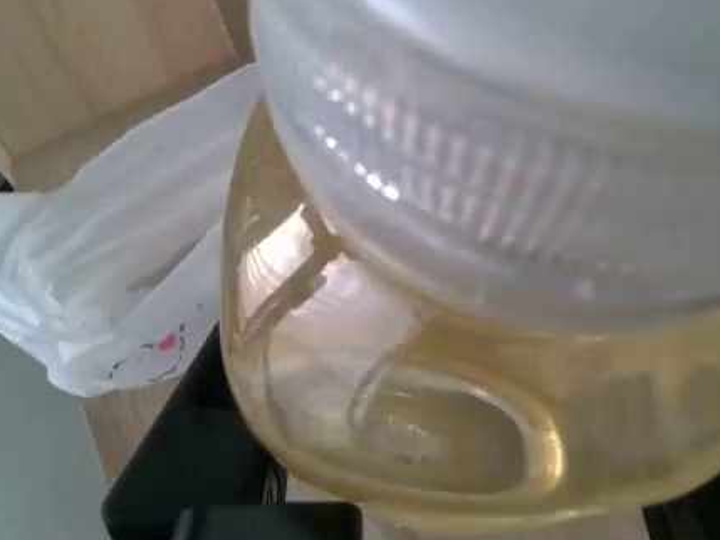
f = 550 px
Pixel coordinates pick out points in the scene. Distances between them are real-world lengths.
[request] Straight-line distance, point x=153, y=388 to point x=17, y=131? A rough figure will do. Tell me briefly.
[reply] Estimated: 476 millimetres.
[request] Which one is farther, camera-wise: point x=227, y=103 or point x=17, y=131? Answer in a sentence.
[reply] Point x=17, y=131 is further.
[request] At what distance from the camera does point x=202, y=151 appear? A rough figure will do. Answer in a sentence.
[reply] It's roughly 511 millimetres from the lens.
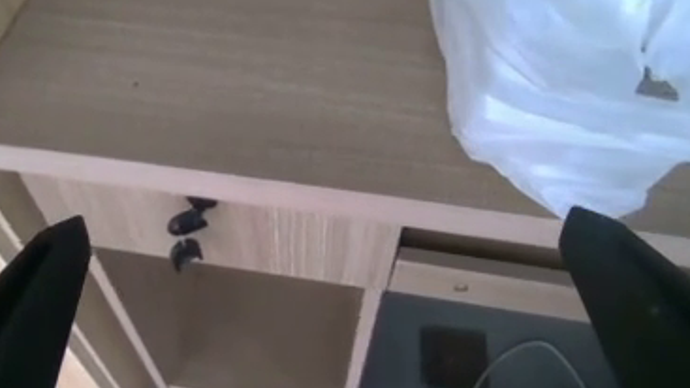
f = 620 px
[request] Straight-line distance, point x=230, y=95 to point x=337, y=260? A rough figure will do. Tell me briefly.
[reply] Estimated: 150 millimetres.
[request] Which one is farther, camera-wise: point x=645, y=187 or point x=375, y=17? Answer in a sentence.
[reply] Point x=375, y=17 is further.
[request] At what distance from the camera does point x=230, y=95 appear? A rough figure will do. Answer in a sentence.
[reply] It's roughly 420 millimetres from the lens.
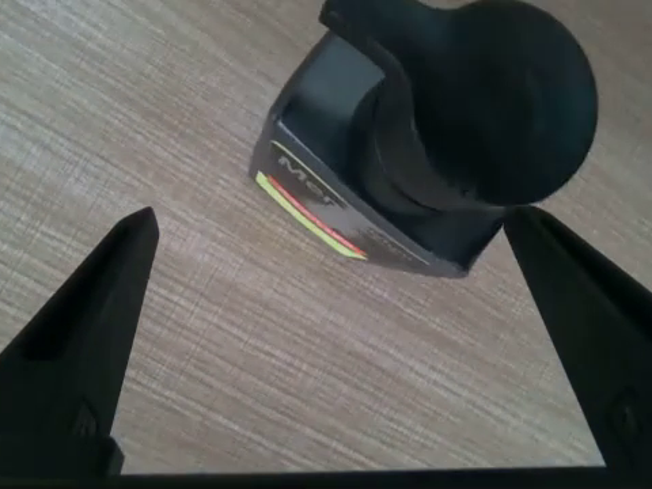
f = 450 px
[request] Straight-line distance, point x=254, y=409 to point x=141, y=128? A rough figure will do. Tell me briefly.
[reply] Estimated: 137 millimetres.
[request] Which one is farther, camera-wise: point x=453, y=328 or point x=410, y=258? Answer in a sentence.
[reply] Point x=453, y=328 is further.
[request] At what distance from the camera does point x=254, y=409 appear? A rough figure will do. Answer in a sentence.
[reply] It's roughly 204 millimetres from the lens.
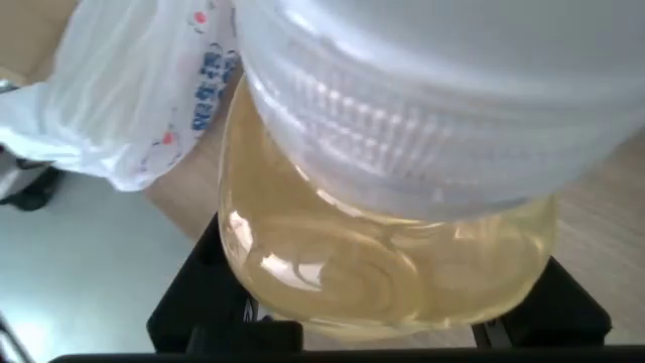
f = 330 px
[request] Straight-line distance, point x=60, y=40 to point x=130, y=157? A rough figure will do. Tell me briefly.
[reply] Estimated: 191 millimetres.
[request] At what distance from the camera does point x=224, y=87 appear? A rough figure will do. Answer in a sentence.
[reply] It's roughly 420 millimetres from the lens.
